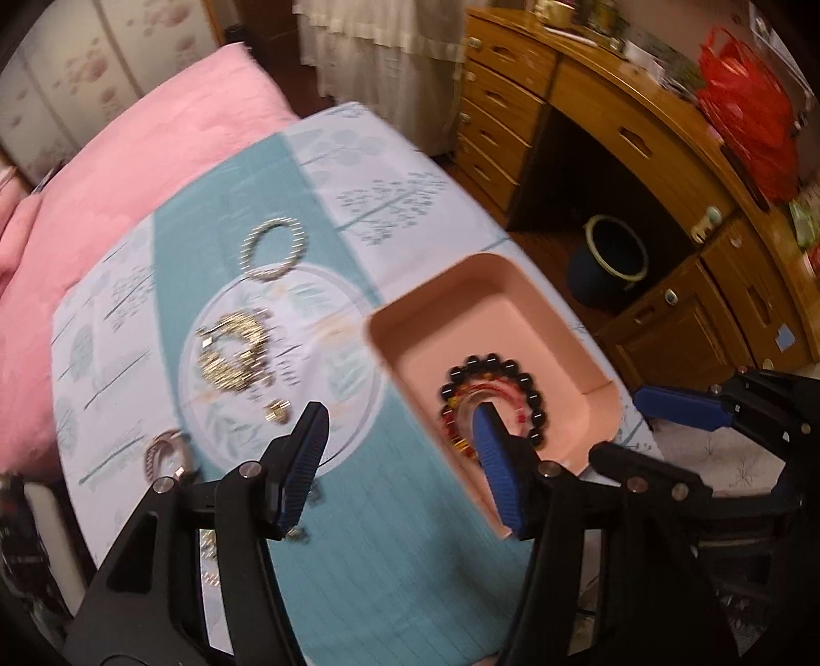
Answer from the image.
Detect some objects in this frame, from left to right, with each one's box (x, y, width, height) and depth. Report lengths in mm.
gold bracelet: [197, 311, 76, 81], 259 mm
pearl bracelet: [239, 218, 67, 63], 306 mm
gold earring: [264, 400, 27, 24], 242 mm
pink plastic tray: [368, 254, 254, 277], 272 mm
black bead bracelet: [440, 353, 108, 106], 241 mm
dark blue trash can: [566, 215, 82, 94], 872 mm

